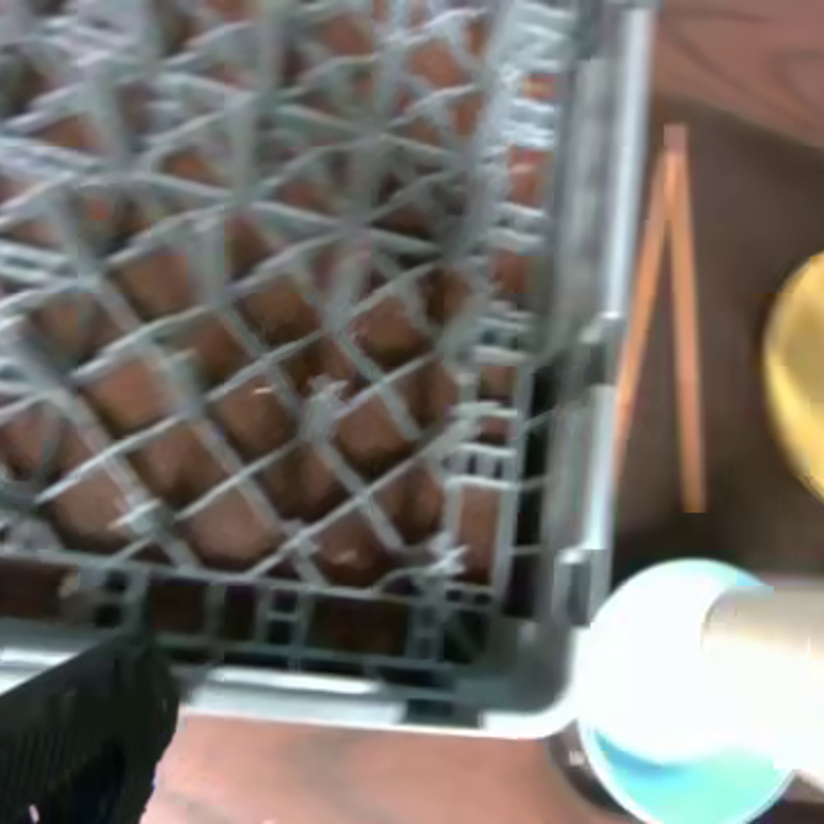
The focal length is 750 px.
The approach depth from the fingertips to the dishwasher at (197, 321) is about 252 mm.
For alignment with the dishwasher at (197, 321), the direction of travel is left.
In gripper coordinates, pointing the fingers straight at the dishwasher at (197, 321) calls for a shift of 149 mm to the left and 40 mm down.
